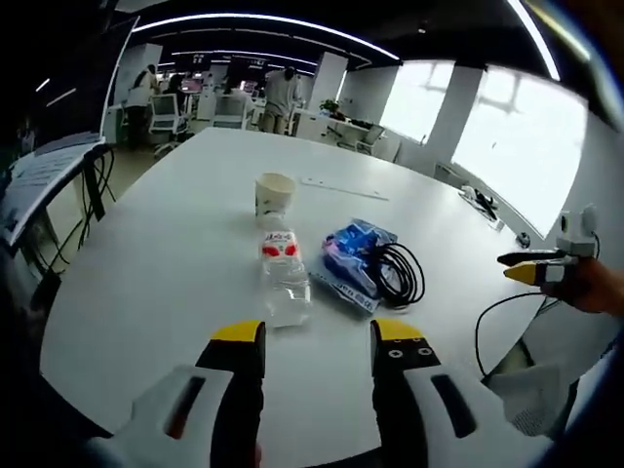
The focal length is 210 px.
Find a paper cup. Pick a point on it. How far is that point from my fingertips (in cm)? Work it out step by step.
Where the fingertips would meet: at (314, 311), depth ≈ 12.4 cm
Paper cup: at (278, 197), depth ≈ 31.3 cm
Forward = object depth - fingertip depth = 31.3 - 12.4 = 18.9 cm
Right of the fingertips ≈ -5.9 cm
Down from the fingertips ≈ -10.4 cm
Distance = √(forward² + right² + down²) = √(18.9² + (-5.9)² + (-10.4)²) = 22.4 cm
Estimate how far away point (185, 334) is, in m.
0.172
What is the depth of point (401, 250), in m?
0.426
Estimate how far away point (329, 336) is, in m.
0.227
